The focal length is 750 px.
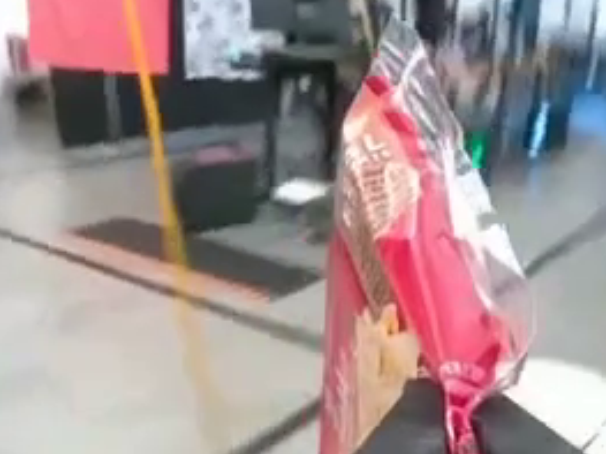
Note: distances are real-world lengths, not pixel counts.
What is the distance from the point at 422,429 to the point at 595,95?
5032mm

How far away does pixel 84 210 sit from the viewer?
417.8cm

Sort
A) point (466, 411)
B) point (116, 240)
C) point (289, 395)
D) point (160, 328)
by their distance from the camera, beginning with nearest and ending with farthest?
point (466, 411) < point (289, 395) < point (160, 328) < point (116, 240)

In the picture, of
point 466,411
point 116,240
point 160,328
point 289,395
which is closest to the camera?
point 466,411

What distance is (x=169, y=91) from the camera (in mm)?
4345

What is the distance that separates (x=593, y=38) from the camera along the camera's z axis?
455.7 centimetres

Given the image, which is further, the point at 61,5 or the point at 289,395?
the point at 61,5

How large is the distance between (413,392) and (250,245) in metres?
3.820

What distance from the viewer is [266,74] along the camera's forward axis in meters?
4.201

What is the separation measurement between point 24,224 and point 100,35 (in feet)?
3.389

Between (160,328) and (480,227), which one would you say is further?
(160,328)

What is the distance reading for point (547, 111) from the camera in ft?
15.453

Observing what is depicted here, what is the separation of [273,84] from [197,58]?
46.4 cm

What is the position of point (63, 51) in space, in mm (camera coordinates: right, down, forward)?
(-1221, -894, 4114)

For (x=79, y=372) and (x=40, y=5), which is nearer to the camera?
(x=79, y=372)

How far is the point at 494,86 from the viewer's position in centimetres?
465.2

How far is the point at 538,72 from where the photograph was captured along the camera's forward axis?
4.630 metres

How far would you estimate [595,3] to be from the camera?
4492 millimetres

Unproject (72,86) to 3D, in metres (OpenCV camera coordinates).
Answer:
(-1.379, -0.841, 4.810)

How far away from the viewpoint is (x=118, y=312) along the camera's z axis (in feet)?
10.016

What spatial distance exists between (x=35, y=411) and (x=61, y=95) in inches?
115.40

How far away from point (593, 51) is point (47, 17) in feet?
10.313

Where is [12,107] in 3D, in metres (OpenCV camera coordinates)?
(-1.793, -0.734, 4.971)
